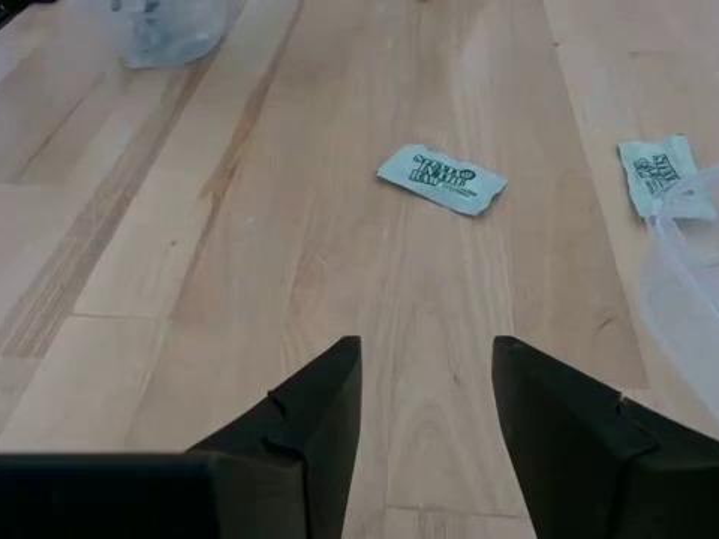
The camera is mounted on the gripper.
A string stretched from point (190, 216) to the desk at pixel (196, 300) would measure 5.4 cm.
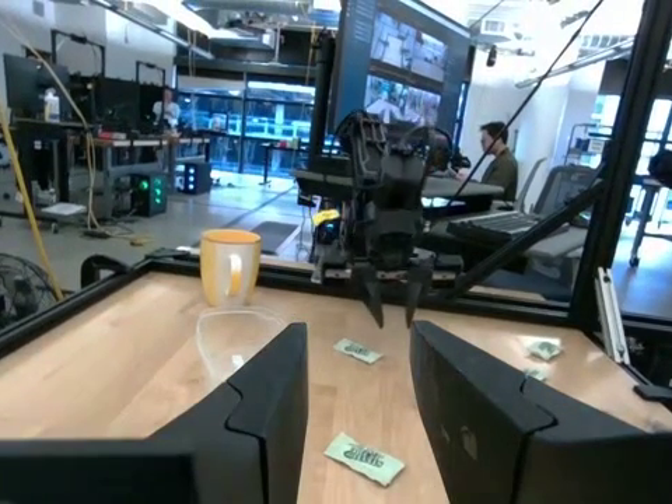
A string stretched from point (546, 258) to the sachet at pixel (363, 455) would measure 80.9 cm.
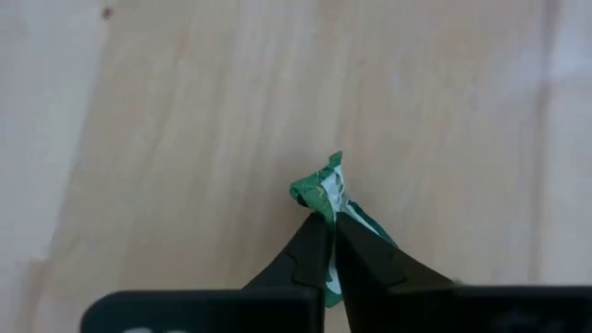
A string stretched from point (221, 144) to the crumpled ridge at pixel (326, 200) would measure 4.6 cm.
